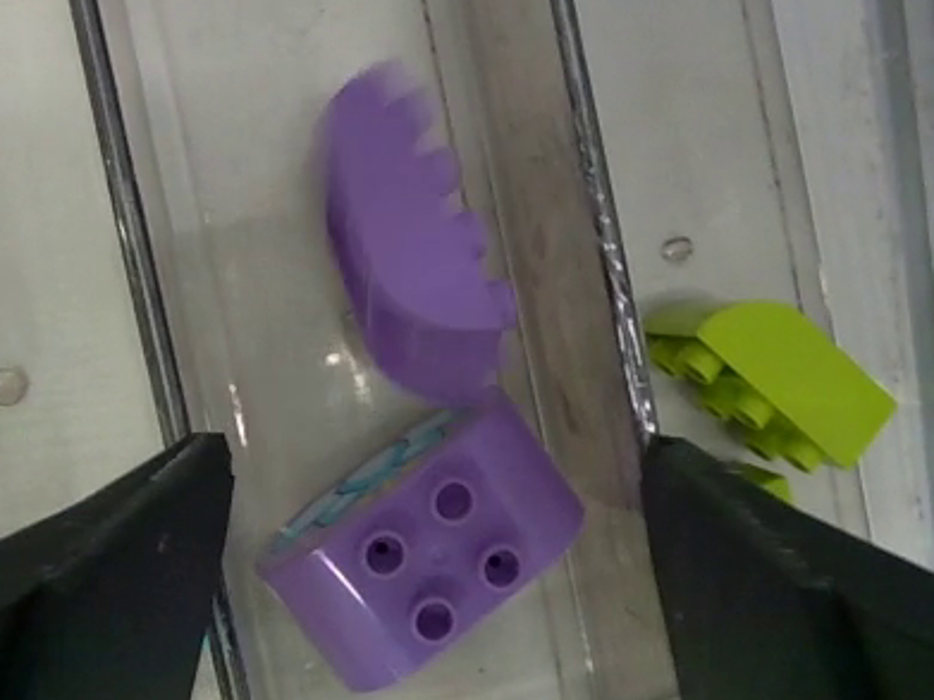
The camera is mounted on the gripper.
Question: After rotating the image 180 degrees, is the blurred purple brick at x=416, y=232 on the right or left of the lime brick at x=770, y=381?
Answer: right

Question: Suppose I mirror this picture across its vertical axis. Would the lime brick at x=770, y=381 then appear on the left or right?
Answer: left

